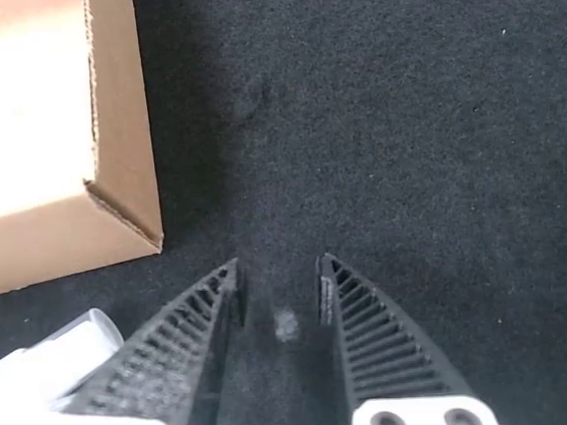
Question: Give me the range from the camera to the point at (563, 57).
Answer: approx. 16.1cm

Question: the depth at the point at (153, 57)?
Answer: approx. 18.9cm

Question: From this vantage point, how far off is the point at (243, 25)?
Answer: approx. 18.8cm

Question: closest to cam between the point at (478, 271) and the point at (173, 339)?
Answer: the point at (173, 339)

Question: The point at (563, 57) is how far from the point at (419, 13)?
Answer: approx. 5.4cm

